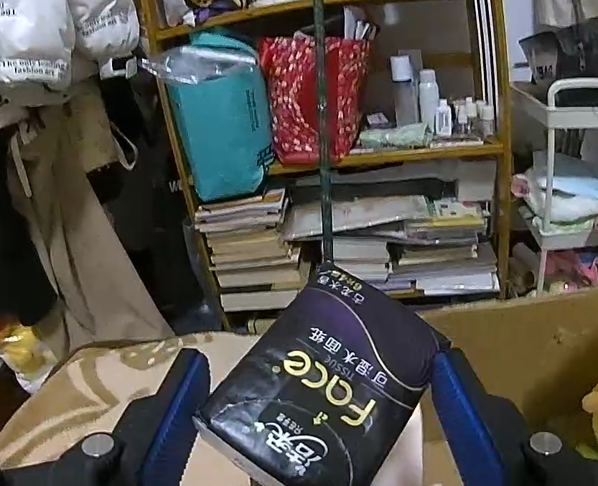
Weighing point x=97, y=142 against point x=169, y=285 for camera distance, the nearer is point x=97, y=142.
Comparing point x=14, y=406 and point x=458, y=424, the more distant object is point x=14, y=406.
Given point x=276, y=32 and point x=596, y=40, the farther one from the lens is point x=276, y=32.
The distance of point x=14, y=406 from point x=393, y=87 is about 128 cm.
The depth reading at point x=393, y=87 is 89 cm.
